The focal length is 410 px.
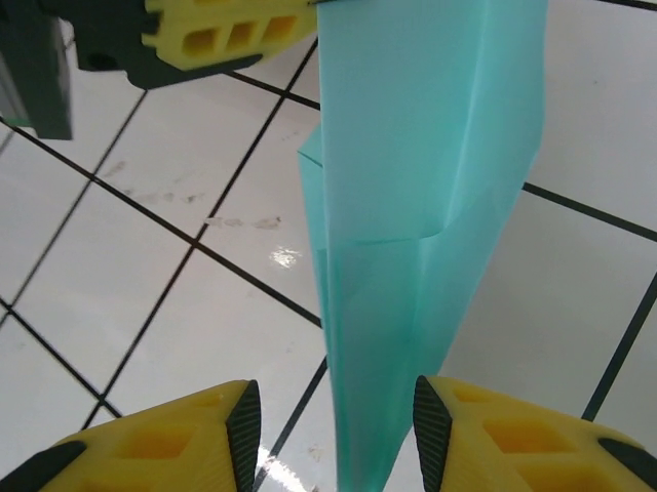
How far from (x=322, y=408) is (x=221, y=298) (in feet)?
0.253

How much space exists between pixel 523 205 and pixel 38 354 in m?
0.282

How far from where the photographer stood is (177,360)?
0.213 meters

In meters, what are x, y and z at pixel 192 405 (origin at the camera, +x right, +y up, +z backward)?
(-0.026, -0.029, -0.076)

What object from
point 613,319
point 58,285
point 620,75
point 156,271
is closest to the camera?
point 613,319

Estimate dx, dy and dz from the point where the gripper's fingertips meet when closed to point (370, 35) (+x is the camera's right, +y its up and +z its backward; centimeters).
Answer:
(0.9, 9.0, -1.1)

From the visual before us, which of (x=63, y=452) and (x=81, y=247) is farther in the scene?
(x=81, y=247)

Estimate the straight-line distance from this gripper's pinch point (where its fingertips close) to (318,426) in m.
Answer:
0.100

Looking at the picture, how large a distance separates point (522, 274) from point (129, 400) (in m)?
0.206

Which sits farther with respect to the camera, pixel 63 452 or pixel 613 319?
pixel 613 319

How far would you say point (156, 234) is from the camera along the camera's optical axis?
237 millimetres

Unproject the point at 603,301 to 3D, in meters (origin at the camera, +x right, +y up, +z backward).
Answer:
(0.110, -0.021, -0.160)

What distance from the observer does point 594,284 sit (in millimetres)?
163

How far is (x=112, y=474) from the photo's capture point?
5.7 centimetres

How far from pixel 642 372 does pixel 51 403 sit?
0.291m

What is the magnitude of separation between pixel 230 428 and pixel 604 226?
0.551 feet

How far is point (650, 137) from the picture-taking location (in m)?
0.169

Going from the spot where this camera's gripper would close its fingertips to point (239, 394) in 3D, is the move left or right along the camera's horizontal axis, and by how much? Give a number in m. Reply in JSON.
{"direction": "left", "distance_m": 0.020}

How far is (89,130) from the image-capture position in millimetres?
278

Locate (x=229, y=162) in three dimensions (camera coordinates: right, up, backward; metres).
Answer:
(-0.057, 0.051, -0.234)

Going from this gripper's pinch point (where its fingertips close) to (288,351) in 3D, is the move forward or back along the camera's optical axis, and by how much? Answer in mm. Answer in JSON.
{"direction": "forward", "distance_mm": 102}

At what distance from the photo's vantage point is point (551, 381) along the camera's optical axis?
159 mm

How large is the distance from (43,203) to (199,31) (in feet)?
0.785

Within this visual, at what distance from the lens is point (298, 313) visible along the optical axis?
0.199 metres

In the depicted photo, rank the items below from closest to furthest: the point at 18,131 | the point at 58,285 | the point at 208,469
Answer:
the point at 208,469 → the point at 58,285 → the point at 18,131

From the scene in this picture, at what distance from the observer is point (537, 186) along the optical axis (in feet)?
0.587

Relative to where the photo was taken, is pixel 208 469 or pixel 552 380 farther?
pixel 552 380
